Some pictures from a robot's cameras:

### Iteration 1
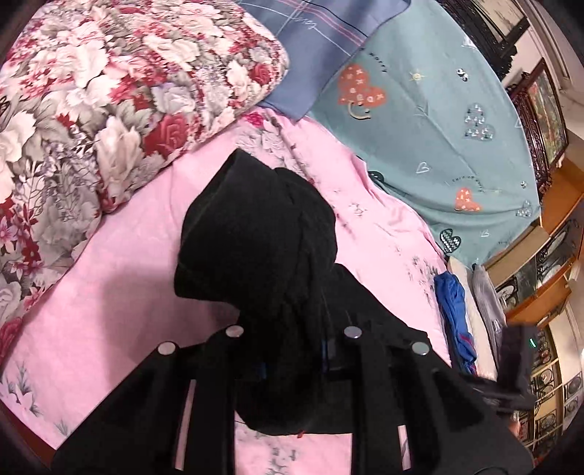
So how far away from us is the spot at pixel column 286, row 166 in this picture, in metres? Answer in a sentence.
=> The spot at pixel column 286, row 166 appears at a camera distance of 0.413 m.
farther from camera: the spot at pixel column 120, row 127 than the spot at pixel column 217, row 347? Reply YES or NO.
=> YES
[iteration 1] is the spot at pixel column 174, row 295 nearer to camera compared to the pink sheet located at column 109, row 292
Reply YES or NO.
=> NO

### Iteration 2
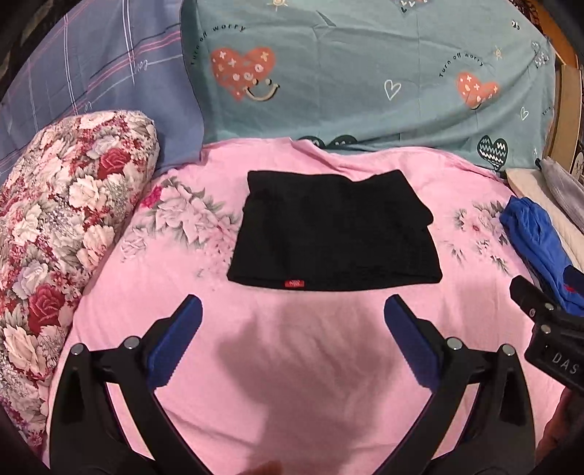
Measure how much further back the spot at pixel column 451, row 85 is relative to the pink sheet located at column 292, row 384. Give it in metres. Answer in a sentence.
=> The distance from the camera to the spot at pixel column 451, row 85 exceeds that to the pink sheet located at column 292, row 384 by 0.181 m.
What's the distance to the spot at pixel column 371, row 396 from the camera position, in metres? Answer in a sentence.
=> From the lens, the spot at pixel column 371, row 396 is about 0.171 m away.
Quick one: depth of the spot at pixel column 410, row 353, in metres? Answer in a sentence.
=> The camera sees the spot at pixel column 410, row 353 at a depth of 0.078 m.
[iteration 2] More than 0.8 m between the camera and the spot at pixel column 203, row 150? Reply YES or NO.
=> NO
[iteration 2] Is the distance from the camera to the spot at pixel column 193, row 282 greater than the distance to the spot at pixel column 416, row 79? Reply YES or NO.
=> NO
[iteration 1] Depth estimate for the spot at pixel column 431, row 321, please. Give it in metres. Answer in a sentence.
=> Along the camera's viewing axis, the spot at pixel column 431, row 321 is 0.495 m out.
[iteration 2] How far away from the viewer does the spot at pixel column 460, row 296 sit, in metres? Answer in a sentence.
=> The range from the camera to the spot at pixel column 460, row 296 is 0.251 m.
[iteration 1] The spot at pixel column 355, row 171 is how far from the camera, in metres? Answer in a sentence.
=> The spot at pixel column 355, row 171 has a depth from the camera of 0.613 m.
